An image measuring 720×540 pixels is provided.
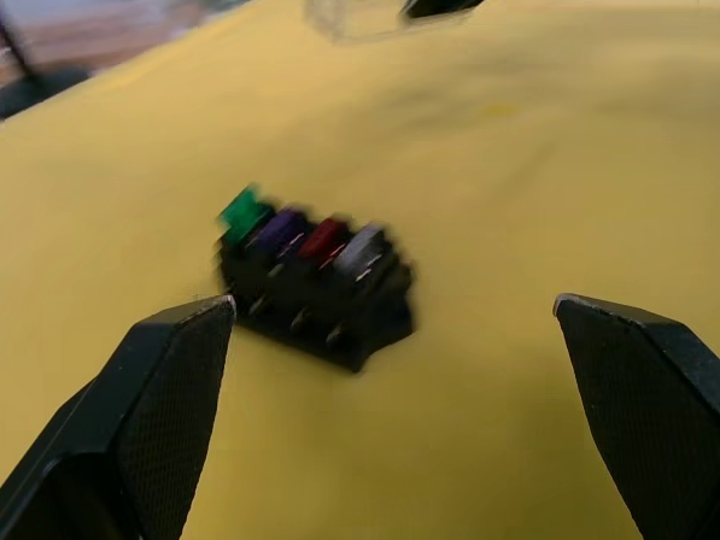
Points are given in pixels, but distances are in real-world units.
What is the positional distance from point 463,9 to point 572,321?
0.161m

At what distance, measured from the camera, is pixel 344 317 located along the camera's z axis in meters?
0.158

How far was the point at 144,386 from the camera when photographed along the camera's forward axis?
0.202ft

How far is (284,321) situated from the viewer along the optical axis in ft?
0.553

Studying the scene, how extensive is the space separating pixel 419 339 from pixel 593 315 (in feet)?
0.288

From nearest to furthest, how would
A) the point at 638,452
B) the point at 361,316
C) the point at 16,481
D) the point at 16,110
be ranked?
1. the point at 16,481
2. the point at 638,452
3. the point at 361,316
4. the point at 16,110

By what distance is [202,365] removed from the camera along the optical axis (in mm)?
82

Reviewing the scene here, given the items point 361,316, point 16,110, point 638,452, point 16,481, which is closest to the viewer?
point 16,481

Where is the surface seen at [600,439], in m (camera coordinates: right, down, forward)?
(0.044, 0.031, 0.086)

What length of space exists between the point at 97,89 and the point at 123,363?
17.32 inches

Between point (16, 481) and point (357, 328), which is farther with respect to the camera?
point (357, 328)

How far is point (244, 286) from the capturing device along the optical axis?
0.172 metres

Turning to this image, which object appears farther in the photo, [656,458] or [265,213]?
[265,213]

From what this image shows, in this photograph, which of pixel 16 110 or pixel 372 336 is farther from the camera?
pixel 16 110

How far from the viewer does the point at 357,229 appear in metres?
0.220

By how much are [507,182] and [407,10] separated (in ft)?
0.304

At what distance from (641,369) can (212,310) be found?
7.4 centimetres

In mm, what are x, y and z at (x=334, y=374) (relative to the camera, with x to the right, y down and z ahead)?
(-9, 36, 164)

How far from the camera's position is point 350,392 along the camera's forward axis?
0.157 metres

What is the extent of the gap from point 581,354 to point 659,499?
3.0 cm

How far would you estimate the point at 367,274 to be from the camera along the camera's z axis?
6.23 inches

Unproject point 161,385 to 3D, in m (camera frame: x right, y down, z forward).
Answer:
(-0.028, 0.016, 0.065)

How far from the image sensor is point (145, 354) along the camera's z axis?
0.218 ft
